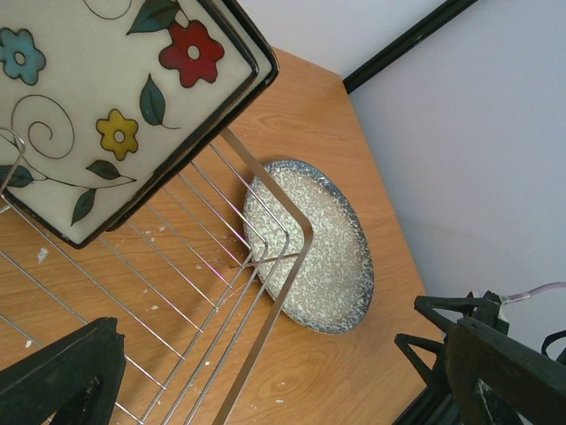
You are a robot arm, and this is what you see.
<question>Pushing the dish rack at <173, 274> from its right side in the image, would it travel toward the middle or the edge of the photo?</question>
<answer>the edge</answer>
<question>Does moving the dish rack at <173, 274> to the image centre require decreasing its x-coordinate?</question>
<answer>no</answer>
